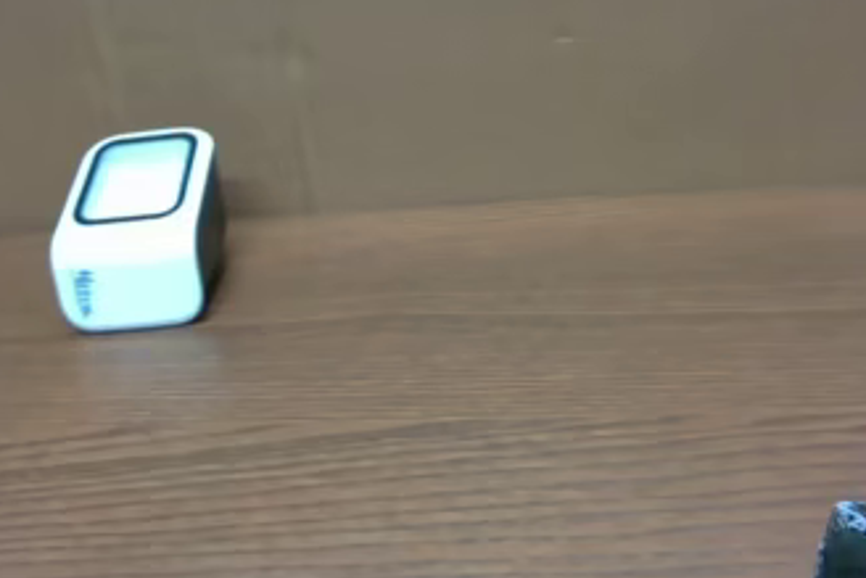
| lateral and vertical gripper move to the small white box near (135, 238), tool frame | 6.2 inches to the left and 5.6 inches down |
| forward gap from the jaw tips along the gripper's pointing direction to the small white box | 15.3 inches |
